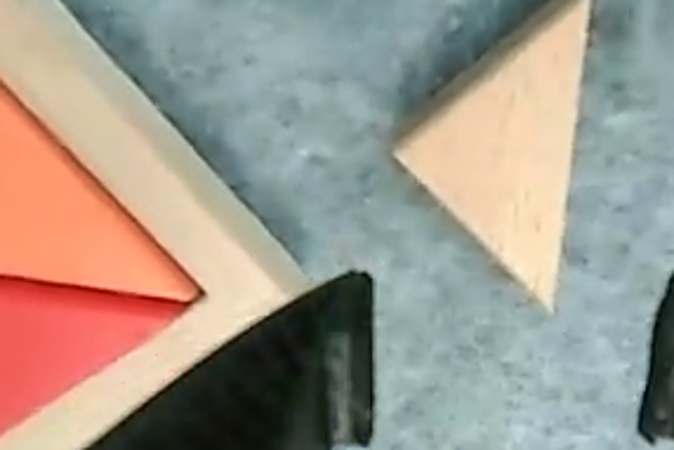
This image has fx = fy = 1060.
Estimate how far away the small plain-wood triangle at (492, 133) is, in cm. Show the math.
Physical span ≈ 2.3 cm
Opposite edges: (406, 123), (574, 144)
Span in pixels = √((574 - 406)² + (144 - 123)²) = 169 px
Distance = focal length · physical span / span in pixels = 1060 · 2.3 / 169 = 14.4 cm
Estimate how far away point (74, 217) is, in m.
0.15
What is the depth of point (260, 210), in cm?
15.7
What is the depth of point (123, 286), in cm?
15.0
